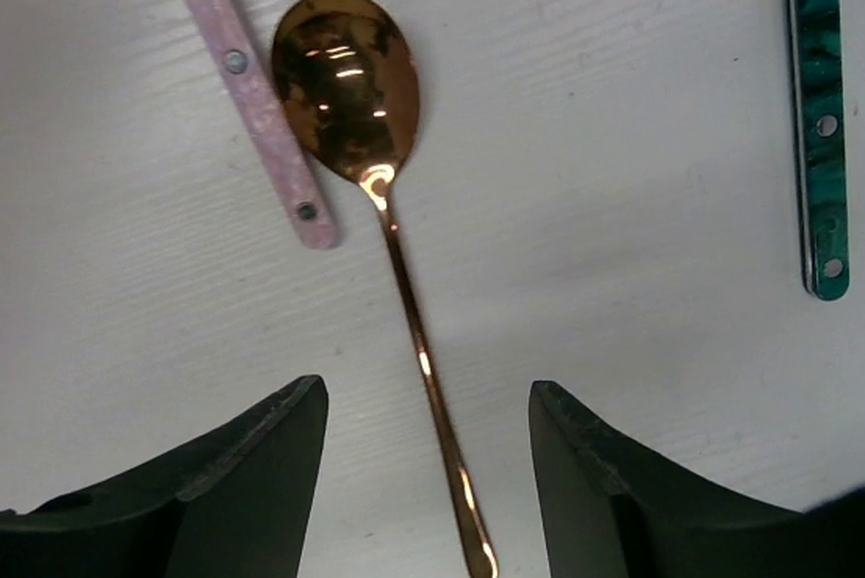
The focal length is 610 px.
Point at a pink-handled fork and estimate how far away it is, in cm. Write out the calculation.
Pixel: (260, 110)
Endpoints: (231, 97), (268, 80)
Size in pixels = √((268 − 231)² + (97 − 80)²) = 41 px
Real size ≈ 1.2 cm
Depth = focal length × real size / size in pixels = 610 × 1.2 / 41 = 17.9 cm
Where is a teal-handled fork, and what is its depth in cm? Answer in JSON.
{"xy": [818, 124], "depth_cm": 18.1}
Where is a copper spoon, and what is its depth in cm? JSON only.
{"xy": [348, 85], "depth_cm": 15.8}
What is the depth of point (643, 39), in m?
0.181
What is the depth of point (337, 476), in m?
0.220
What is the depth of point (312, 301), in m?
0.200
